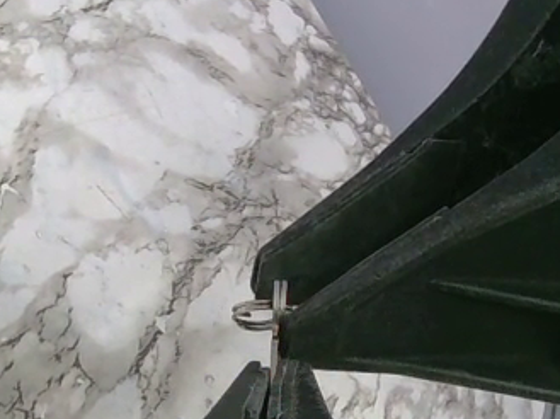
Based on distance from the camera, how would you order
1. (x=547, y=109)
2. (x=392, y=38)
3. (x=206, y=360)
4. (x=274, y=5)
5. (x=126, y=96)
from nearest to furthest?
(x=547, y=109) < (x=206, y=360) < (x=126, y=96) < (x=274, y=5) < (x=392, y=38)

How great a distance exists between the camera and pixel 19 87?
1.065 ft

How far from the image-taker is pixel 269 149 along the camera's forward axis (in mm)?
463

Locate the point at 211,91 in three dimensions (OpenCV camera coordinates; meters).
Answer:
(-0.043, -0.075, 0.442)

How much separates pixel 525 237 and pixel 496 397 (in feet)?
1.517

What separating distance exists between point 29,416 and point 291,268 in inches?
5.72

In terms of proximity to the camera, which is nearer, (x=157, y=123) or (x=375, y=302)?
(x=375, y=302)

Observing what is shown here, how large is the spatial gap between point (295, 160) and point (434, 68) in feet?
0.729

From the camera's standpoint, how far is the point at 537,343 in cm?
15.7

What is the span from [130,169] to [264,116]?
148mm

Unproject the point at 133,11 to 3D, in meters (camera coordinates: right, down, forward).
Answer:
(-0.087, -0.117, 0.418)

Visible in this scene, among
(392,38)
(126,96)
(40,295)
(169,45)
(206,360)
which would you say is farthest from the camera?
(392,38)

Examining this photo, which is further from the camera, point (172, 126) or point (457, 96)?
point (172, 126)

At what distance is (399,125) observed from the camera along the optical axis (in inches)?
26.14

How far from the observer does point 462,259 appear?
0.144 metres

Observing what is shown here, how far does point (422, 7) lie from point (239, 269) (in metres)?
0.358

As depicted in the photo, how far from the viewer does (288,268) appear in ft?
0.541

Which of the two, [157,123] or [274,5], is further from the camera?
[274,5]

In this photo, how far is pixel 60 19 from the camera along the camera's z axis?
14.44 inches

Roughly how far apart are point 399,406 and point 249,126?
0.702ft

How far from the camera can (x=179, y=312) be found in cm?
33.2

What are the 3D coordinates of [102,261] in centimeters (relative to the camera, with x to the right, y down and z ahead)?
(-8.2, 2.4, 31.2)

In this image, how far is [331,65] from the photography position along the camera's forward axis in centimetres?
60.0
